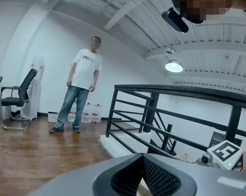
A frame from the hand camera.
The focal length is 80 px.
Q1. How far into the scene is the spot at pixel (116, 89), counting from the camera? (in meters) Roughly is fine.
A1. 1.3 m

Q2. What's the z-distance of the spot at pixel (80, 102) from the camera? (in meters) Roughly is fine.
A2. 1.5 m

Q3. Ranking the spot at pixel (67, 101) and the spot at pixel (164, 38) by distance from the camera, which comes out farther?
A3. The spot at pixel (164, 38)

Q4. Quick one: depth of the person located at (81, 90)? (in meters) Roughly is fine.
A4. 1.5 m

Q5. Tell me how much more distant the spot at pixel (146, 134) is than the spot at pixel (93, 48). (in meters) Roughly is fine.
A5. 0.4 m

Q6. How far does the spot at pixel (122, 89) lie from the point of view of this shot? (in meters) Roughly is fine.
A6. 1.2 m

